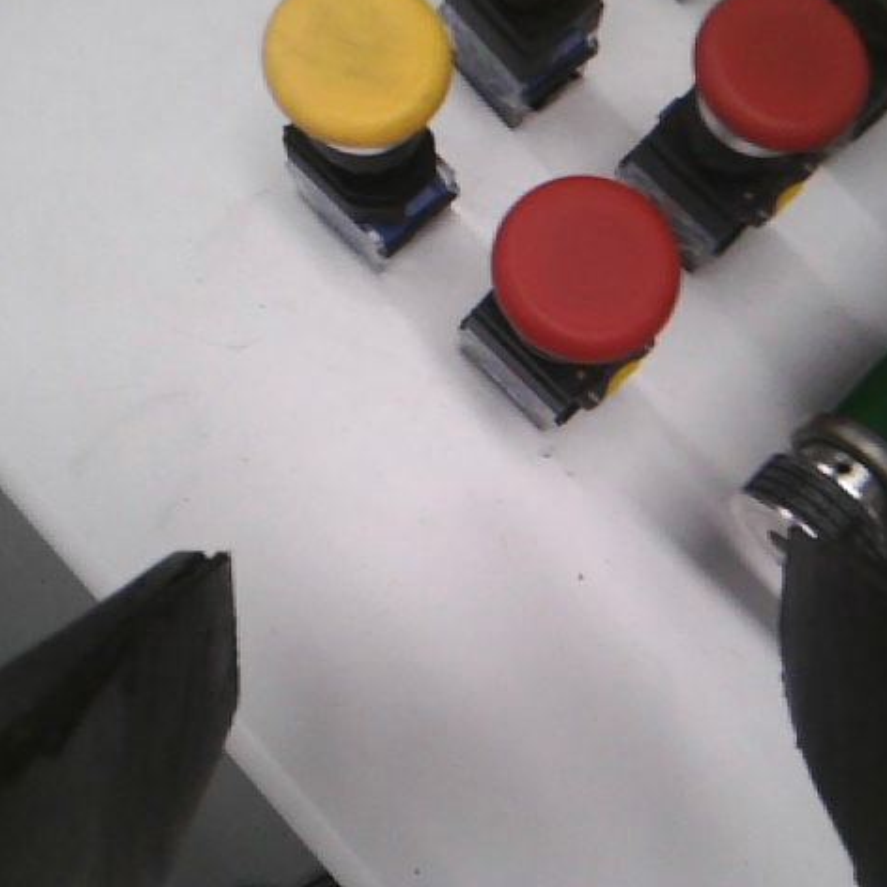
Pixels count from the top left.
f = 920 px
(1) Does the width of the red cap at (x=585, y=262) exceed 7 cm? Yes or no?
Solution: No
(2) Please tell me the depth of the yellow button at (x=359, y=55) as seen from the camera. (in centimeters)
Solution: The depth of the yellow button at (x=359, y=55) is 18.6 cm.
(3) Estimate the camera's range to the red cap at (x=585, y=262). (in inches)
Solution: Looking through the camera, the red cap at (x=585, y=262) is about 7.1 in away.
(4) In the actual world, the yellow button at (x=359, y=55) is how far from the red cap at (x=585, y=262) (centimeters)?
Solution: The 3D distance between the yellow button at (x=359, y=55) and the red cap at (x=585, y=262) comes to 6.2 cm.
